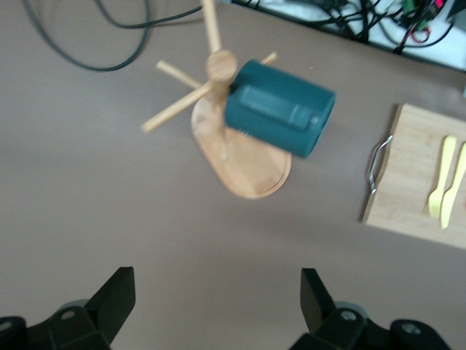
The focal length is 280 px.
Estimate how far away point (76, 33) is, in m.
0.483
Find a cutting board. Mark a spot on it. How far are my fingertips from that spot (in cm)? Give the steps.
Where the fingertips would meet: pixel (217, 285), depth ≈ 16.4 cm
Cutting board: pixel (408, 175), depth ≈ 54.2 cm
Forward = object depth - fingertip depth = 54.2 - 16.4 = 37.8 cm
Right of the fingertips ≈ 34.6 cm
Down from the fingertips ≈ -6.8 cm
Distance = √(forward² + right² + down²) = √(37.8² + 34.6² + (-6.8)²) = 51.7 cm
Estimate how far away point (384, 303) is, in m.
0.589
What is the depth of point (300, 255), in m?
0.562
